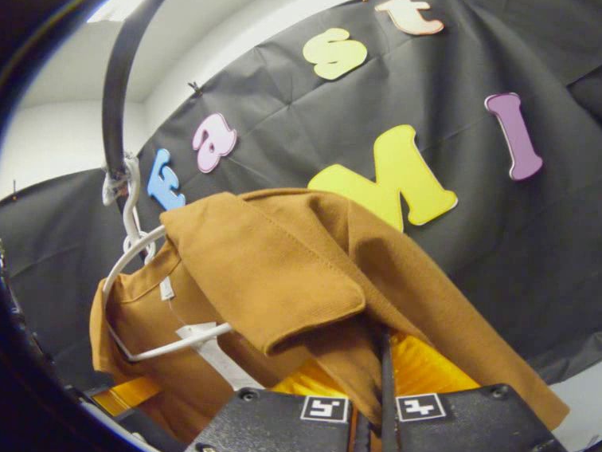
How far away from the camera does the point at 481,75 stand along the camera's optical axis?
1.658 ft

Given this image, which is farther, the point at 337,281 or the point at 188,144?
the point at 188,144

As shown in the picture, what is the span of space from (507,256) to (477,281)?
0.420 feet

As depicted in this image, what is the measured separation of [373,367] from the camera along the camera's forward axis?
0.092m

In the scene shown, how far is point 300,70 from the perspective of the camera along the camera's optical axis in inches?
30.09

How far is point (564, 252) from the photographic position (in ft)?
1.520

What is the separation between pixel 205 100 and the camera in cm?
92.3

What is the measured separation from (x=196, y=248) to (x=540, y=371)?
1275mm

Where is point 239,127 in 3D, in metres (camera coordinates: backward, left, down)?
(-0.862, 0.246, -0.399)

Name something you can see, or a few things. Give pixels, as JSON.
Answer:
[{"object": "rail", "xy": [118, 92]}]

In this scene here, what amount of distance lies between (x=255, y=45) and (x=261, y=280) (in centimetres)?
121.4

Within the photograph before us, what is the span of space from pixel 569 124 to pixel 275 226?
893mm

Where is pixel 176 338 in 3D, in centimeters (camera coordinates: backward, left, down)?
(-17.8, 11.2, 10.2)

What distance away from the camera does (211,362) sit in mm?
168

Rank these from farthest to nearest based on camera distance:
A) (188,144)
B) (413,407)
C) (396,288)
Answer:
(188,144), (396,288), (413,407)

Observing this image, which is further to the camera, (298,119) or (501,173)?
(298,119)

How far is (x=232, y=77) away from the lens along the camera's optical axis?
0.871 metres

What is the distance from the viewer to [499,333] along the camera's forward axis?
1.934 feet
